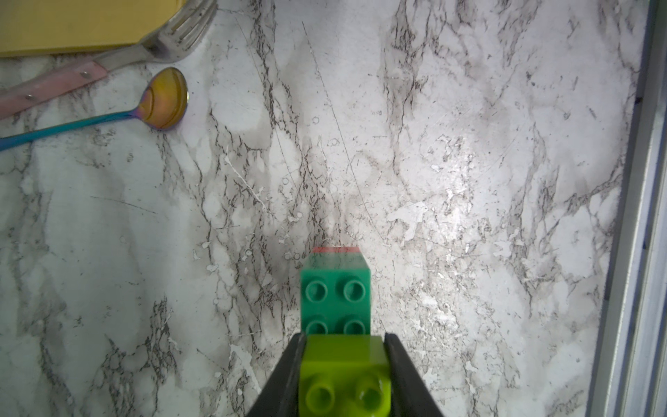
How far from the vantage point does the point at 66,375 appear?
0.185m

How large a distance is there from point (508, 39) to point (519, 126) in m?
0.067

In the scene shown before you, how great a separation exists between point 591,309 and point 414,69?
0.822 feet

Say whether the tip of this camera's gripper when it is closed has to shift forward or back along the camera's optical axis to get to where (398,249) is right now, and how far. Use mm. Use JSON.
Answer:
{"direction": "forward", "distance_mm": 100}

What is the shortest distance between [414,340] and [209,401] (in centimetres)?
17.8

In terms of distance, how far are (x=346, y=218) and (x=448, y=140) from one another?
104 mm

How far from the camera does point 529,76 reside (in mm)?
195

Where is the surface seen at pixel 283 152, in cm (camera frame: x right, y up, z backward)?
(-4.5, 4.5, -18.7)

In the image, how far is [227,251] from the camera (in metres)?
0.188

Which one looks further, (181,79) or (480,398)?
(480,398)

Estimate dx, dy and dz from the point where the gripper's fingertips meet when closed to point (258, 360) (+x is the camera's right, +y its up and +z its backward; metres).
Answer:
(-0.069, -0.064, -0.098)

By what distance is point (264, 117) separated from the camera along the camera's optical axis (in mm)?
185

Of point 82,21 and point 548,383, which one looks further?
point 548,383

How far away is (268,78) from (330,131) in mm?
63

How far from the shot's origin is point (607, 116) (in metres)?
0.200

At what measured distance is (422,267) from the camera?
19.7cm

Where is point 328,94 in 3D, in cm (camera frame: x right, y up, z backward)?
(-1.0, 8.9, -18.7)

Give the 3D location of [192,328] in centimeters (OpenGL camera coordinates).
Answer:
(-12.1, -8.8, -18.9)

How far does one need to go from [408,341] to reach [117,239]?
0.815ft

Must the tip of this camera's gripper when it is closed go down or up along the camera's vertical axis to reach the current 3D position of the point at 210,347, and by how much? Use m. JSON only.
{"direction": "down", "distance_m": 0.053}

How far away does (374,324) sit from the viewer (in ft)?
0.647

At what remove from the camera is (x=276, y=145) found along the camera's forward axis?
0.187 meters

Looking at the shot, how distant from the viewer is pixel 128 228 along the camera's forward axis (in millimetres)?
183

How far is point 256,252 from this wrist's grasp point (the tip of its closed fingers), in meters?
0.118
